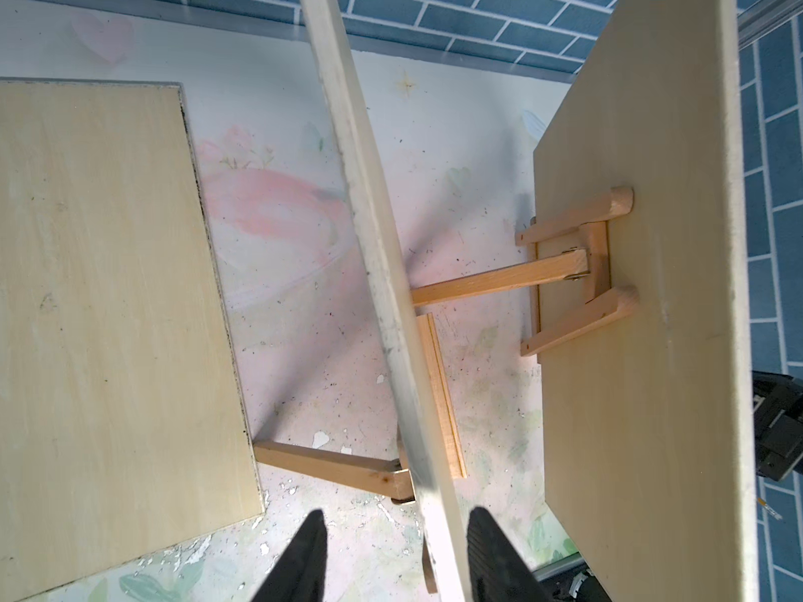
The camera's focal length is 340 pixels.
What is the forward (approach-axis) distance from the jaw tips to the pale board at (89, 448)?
7.1 in.
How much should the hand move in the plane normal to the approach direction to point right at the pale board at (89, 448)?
Left 11.9 in, then down 6.4 in.
